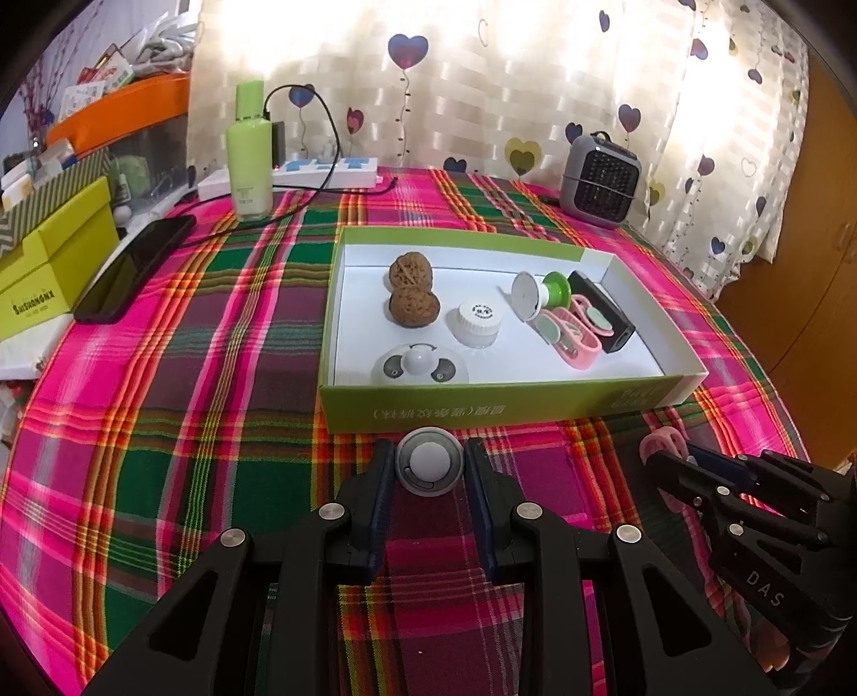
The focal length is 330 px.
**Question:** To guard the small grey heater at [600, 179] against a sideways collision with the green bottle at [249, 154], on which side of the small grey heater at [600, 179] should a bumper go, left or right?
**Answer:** left

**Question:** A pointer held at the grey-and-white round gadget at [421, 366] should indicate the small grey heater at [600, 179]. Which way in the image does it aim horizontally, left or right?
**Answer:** right

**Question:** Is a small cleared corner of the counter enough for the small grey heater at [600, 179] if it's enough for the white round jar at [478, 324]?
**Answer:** no

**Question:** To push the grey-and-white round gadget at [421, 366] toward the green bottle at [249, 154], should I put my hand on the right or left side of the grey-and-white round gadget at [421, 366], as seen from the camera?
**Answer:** right

